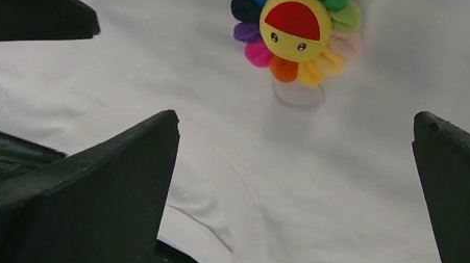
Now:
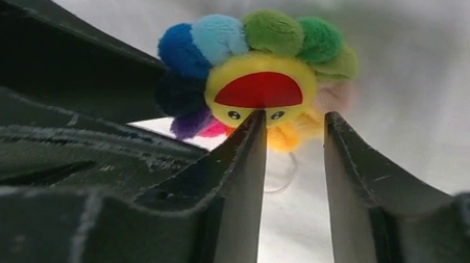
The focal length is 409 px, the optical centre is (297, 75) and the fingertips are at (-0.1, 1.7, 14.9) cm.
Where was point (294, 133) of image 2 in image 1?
[318, 70]
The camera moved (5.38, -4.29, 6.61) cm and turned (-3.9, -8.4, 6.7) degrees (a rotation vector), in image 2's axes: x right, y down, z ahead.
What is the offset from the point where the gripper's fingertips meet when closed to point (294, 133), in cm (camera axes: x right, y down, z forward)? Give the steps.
Match in image 1: (318, 70)
Lens distortion: small
Corrected for the turn = (318, 70) rotated by (3.9, 8.4, -6.7) degrees = (377, 36)
Disparity in y = 36 − 133 = -97 px
Pixels from centre = 36 − 75 = -39 px
Depth = (focal length × move down − pixels from centre × move ahead) / disparity = (409 × (-4.29) − (-39) × 6.61) / (-97) = (-1754.61 − (-257.79)) / (-97) = -1496.82 / (-97) = 15.4 cm
Right of the camera = (x − centre x) × depth / focal length = (294 − 297) × 15.4 / 409 = -0.1 cm
Down from the camera = (y − centre y) × depth / focal length = (133 − 75) × 15.4 / 409 = 2.2 cm
Offset = (right, down, depth) − fingertips = (-0.1, 2.2, 15.4) − (-0.1, 1.7, 14.9) = (0.0, 0.5, 0.5) cm
Between the fingers? yes
